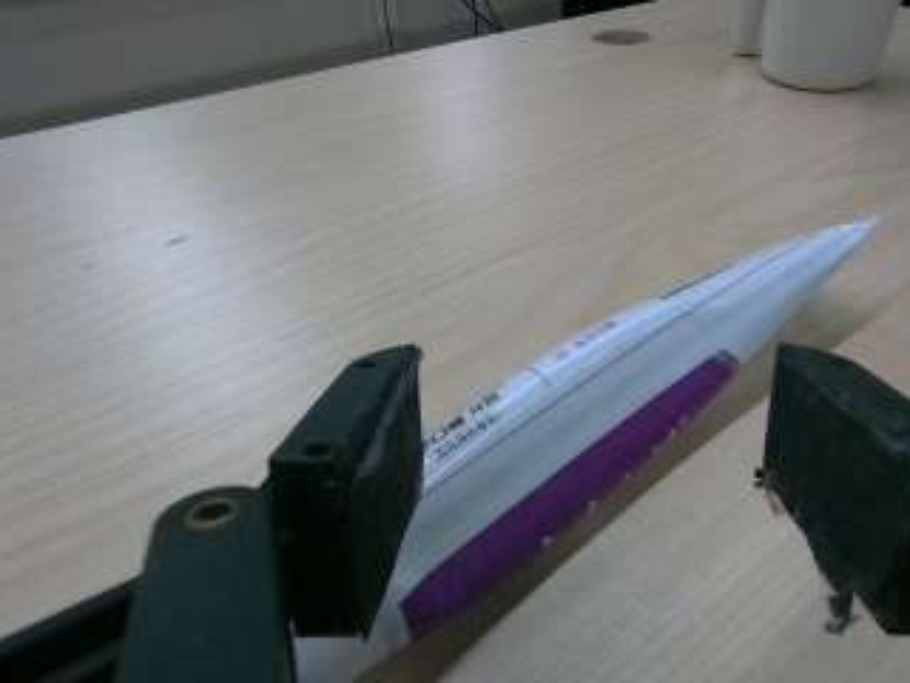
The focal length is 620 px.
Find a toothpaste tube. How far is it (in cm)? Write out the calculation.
Position in the image: (544, 445)
Endpoints: (526, 368), (616, 482)
Span in pixels = √((616 - 526)² + (482 - 368)²) = 145 px
Actual span ≈ 3.4 cm
Depth = focal length × actual span / span in pixels = 620 × 3.4 / 145 = 14.5 cm
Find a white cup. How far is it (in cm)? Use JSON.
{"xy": [814, 38], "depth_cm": 35.6}
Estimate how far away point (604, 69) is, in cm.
42.7
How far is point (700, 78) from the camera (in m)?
0.41
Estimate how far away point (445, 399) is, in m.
0.18
